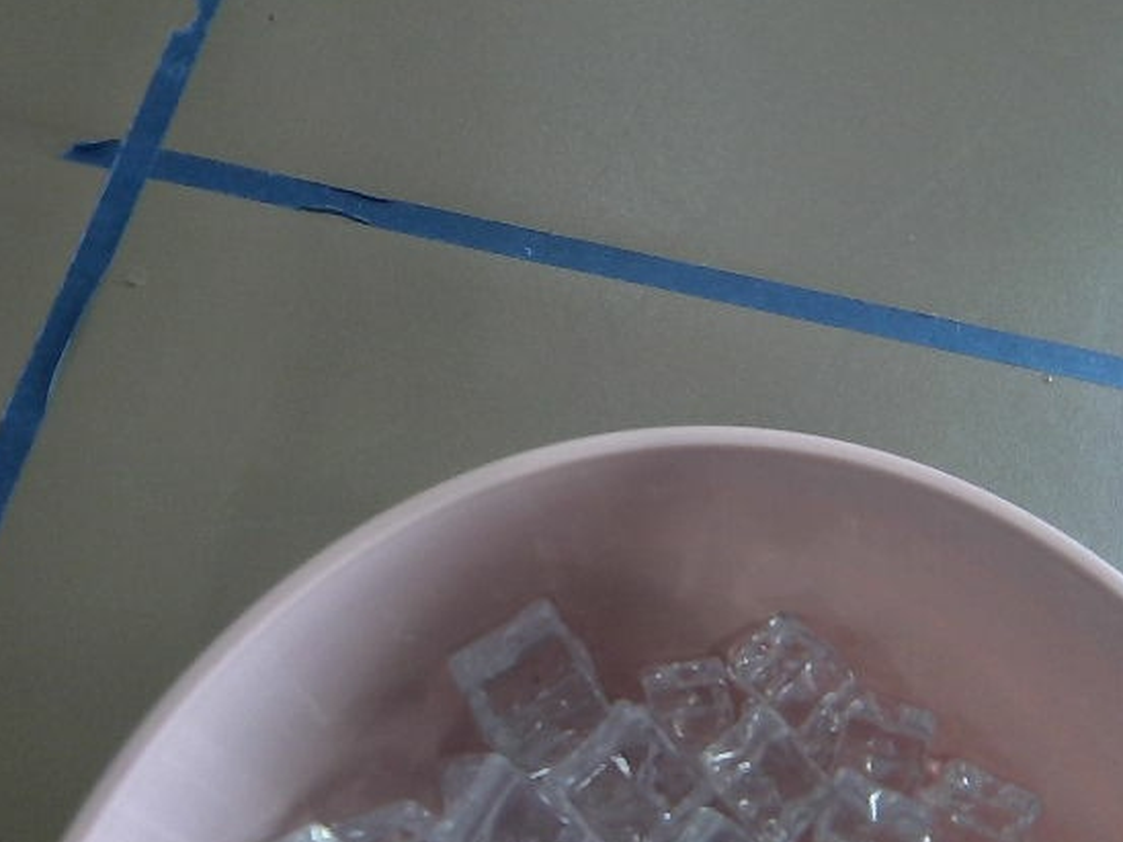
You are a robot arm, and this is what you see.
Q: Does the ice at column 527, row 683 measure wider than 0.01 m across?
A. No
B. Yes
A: B. Yes
